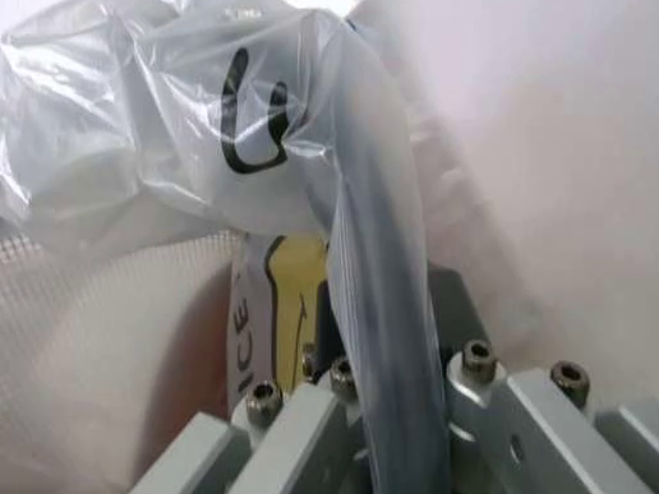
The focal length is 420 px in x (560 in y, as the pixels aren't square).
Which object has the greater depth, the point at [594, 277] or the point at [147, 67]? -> The point at [594, 277].
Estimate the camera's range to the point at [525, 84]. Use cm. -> 31.3 cm.
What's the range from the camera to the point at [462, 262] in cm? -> 36.4 cm.
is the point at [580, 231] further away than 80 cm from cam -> No.
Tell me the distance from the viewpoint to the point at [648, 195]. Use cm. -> 30.5 cm.
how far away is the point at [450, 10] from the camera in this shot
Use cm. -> 31.7 cm.
